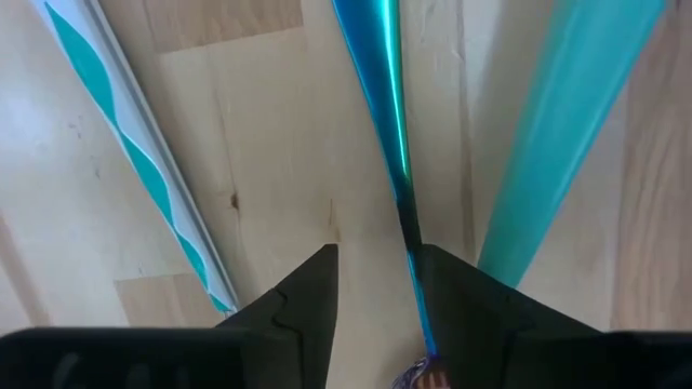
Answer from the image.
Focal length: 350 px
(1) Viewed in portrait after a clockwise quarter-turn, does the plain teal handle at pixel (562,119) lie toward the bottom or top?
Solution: bottom
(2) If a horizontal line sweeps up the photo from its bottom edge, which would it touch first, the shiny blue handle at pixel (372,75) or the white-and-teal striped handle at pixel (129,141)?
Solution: the white-and-teal striped handle
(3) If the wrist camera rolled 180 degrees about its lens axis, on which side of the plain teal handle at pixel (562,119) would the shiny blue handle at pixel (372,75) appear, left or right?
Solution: right
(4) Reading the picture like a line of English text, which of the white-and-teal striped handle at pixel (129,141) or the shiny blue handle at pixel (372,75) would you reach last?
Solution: the shiny blue handle
